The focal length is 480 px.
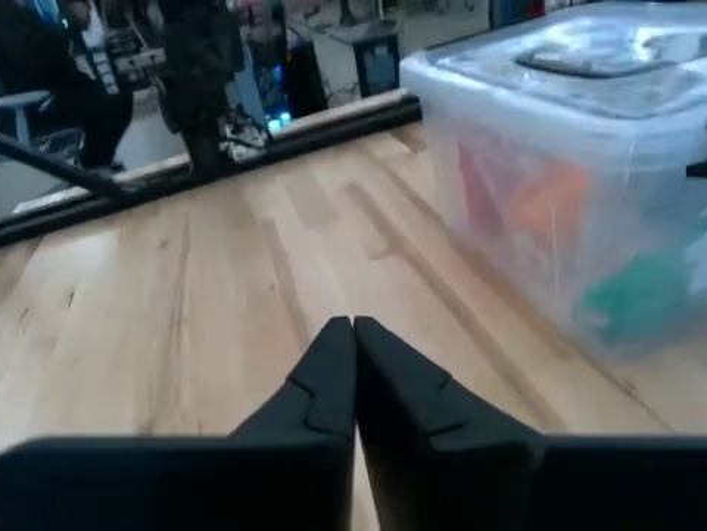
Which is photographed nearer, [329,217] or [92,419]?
[92,419]

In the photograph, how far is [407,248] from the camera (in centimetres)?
45.3

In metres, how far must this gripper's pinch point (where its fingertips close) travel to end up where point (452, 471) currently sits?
0.059

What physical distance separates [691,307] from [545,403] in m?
0.122

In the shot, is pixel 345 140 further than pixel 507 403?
Yes

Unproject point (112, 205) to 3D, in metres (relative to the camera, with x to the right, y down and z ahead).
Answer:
(-0.352, -0.087, 0.665)

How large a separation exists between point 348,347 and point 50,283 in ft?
1.824

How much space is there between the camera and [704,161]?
9.13 inches

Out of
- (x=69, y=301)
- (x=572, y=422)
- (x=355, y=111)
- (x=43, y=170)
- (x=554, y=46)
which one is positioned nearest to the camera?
(x=572, y=422)

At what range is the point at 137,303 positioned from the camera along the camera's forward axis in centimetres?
45.7

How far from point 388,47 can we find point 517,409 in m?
2.574

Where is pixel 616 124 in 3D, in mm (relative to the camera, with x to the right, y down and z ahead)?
(120, -65, 229)

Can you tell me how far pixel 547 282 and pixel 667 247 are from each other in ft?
0.249

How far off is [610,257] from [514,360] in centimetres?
8.8

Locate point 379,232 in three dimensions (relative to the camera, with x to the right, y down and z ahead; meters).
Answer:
(0.025, -0.033, 0.484)

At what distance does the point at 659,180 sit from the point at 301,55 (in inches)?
119.02

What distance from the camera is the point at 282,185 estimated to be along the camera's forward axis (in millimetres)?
625

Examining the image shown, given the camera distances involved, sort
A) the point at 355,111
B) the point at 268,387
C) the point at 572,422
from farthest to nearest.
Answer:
the point at 355,111 → the point at 268,387 → the point at 572,422

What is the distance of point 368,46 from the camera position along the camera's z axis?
8.337 ft

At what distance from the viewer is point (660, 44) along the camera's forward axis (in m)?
0.317

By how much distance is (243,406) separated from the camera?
32.3cm

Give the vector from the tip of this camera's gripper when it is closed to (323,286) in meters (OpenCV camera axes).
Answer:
(-0.028, 0.001, 0.315)

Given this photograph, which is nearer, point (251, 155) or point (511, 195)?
point (511, 195)

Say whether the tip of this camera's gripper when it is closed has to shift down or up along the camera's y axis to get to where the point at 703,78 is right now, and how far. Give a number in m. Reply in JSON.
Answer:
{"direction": "up", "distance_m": 0.113}

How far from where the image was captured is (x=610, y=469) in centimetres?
3.6

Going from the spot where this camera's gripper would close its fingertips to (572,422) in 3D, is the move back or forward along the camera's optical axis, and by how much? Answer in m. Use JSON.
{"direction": "forward", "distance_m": 0.167}

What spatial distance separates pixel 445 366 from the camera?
1.068 feet
